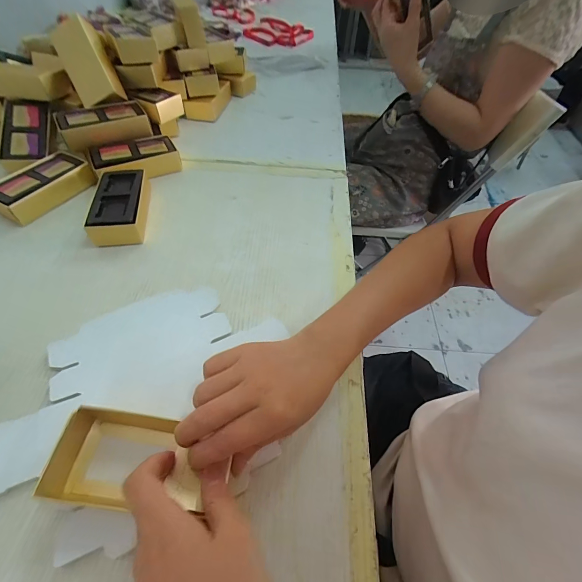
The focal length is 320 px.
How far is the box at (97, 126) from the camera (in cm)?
46.4
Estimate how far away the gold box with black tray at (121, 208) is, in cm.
40.6
